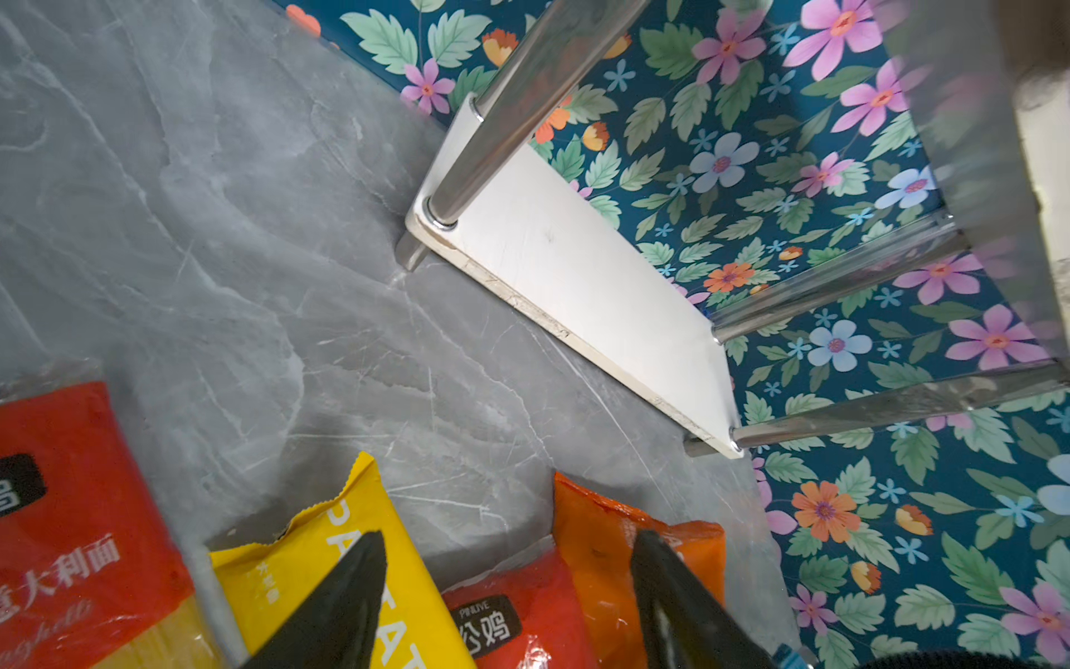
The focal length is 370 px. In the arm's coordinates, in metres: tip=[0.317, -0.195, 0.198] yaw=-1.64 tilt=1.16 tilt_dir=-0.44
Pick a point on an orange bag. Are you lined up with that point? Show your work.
Orange bag: at (597, 538)
Spot straight below the gripper: (313, 570)
Gap right in the picture ≈ 0.206 m
Gap up in the picture ≈ 0.023 m
Picture right, in the arm's axes = (cos(yaw), sin(yaw)) = (cos(-1.64), sin(-1.64)) = (-0.069, -0.998)
Picture up, in the arm's axes = (-sin(yaw), cos(yaw)) = (0.998, -0.069)
Move = gap right × picture right + gap up × picture up = 0.206 × (-0.069, -0.998) + 0.023 × (0.998, -0.069) = (0.009, -0.207) m
New position = tip + move = (0.317, -0.195) + (0.009, -0.207) = (0.326, -0.402) m
Distance to move = √(0.009² + (-0.207)²) = 0.207 m
Lined up (within 0.02 m)? 0.207 ≥ 0.02, so no
